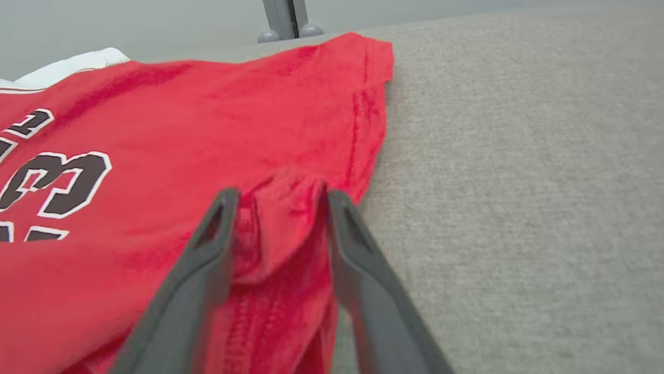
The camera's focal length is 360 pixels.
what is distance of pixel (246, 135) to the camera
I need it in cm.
20.1 cm
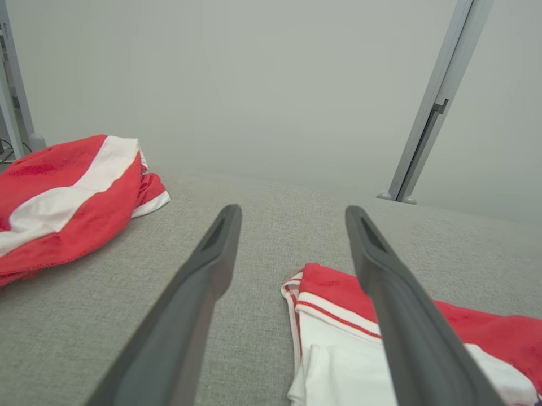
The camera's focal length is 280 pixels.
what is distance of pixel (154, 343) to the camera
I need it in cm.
6.0 cm
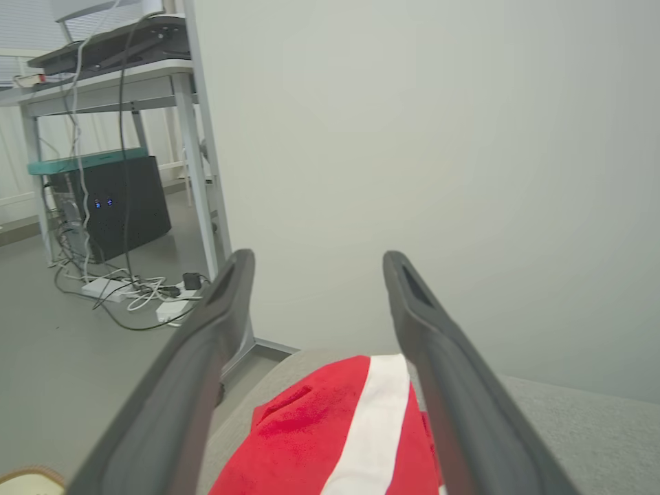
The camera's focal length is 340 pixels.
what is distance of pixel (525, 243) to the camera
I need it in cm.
54.0 cm
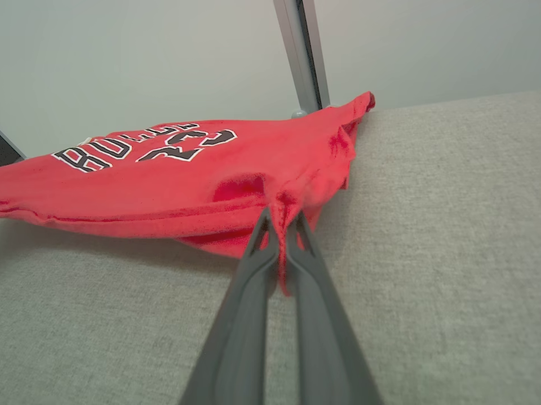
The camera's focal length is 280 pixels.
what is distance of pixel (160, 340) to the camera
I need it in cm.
14.5 cm
